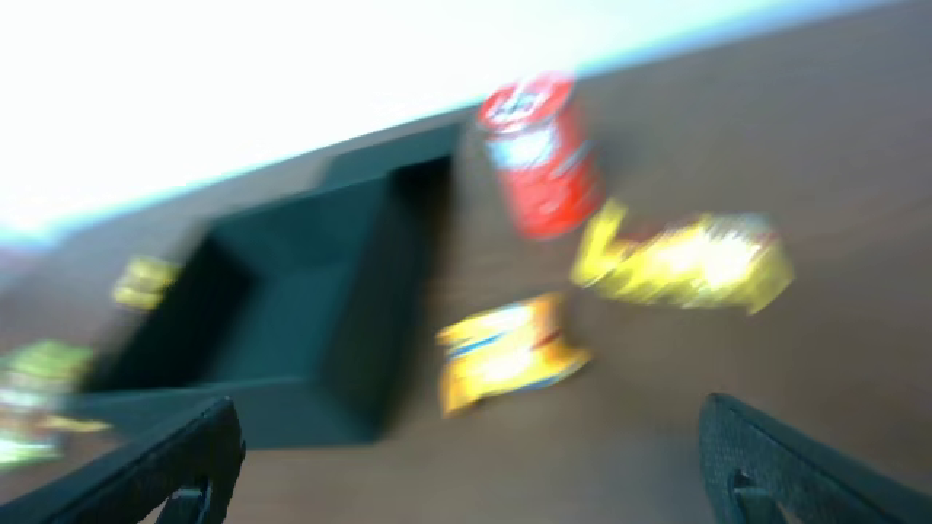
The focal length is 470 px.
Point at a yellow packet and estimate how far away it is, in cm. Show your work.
Position in the image: (510, 354)
Opposite edges: (494, 309), (518, 389)
Span in pixels = sqrt((518 - 494)**2 + (389 - 309)**2) = 84 px
Real span ~ 5.1 cm
Distance = focal length * real span / span in pixels = 470 * 5.1 / 84 = 28.5 cm
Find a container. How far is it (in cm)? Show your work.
Position in the image: (539, 146)
Opposite edges: (519, 80), (563, 231)
Span in pixels = sqrt((563 - 519)**2 + (231 - 80)**2) = 157 px
Real span ~ 11.6 cm
Distance = focal length * real span / span in pixels = 470 * 11.6 / 157 = 34.7 cm
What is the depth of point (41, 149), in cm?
78.9
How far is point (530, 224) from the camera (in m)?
0.373
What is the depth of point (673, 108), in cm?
42.6
